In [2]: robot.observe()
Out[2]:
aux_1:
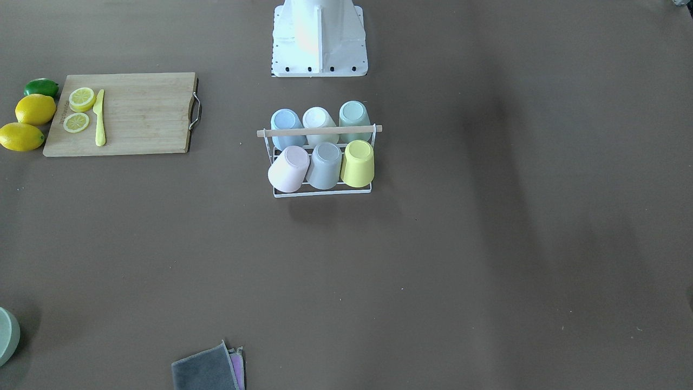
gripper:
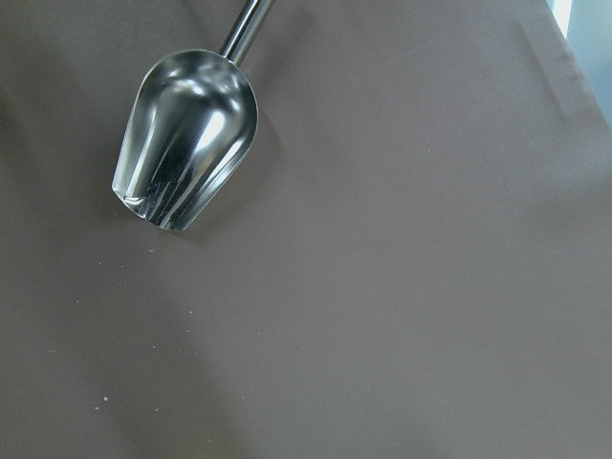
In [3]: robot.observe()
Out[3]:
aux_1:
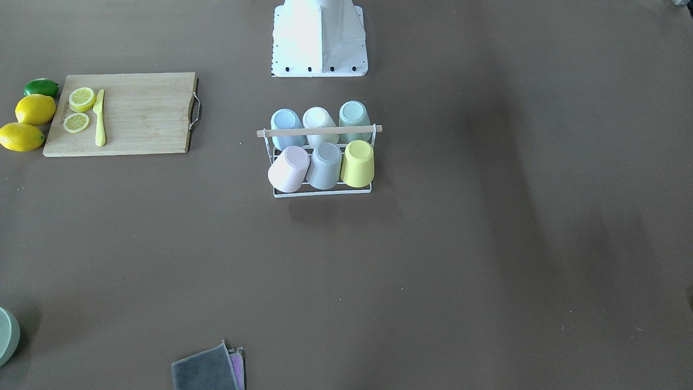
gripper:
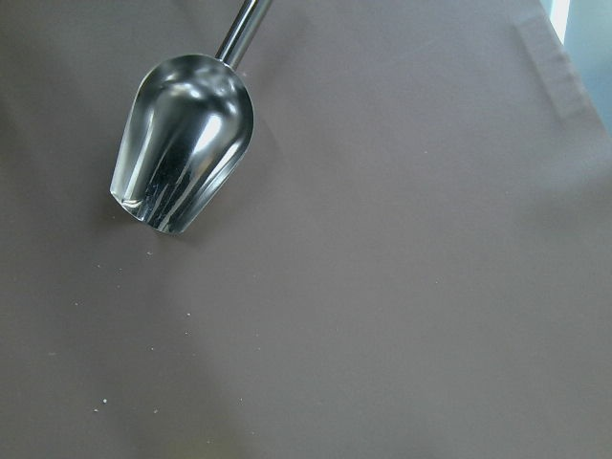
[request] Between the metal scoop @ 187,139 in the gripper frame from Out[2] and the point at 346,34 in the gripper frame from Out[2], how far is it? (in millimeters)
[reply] I get 167 mm.
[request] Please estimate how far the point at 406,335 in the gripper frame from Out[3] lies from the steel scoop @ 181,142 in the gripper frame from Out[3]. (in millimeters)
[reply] It's about 253 mm.
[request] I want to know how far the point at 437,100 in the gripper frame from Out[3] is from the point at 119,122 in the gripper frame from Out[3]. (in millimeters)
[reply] My estimate is 281 mm.
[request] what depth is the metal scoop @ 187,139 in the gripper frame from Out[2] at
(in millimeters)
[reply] Approximately 356 mm.
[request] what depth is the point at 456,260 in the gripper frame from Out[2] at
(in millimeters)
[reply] 391 mm or so.
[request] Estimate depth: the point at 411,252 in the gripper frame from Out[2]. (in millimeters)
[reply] 390 mm, roughly.
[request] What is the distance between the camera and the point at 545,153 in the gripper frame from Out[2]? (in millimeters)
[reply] Depth: 396 mm.
